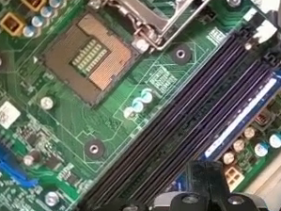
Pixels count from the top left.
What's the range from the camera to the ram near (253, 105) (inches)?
7.5 inches
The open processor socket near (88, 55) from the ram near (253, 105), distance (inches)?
3.8 inches
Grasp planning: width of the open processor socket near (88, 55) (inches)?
1.6 inches
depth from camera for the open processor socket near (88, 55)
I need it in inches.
8.4 inches
